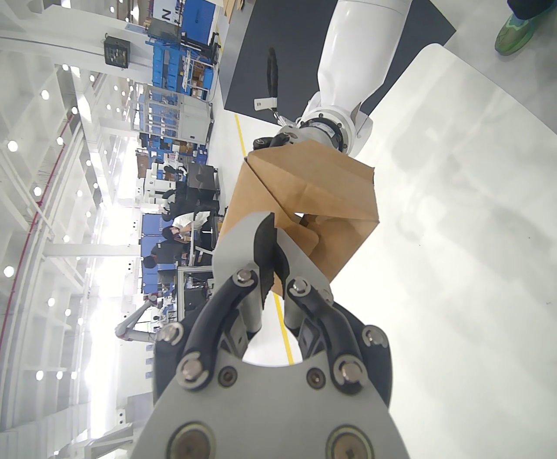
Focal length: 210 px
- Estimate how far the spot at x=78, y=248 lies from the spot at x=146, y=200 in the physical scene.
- I get 103 inches.
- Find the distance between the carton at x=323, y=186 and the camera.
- It's 5 inches away.
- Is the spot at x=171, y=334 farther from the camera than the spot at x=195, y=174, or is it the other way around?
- It's the spot at x=195, y=174.
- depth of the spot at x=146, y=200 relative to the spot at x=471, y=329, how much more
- Just about 156 inches.
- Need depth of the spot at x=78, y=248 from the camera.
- Depth: 198 inches.
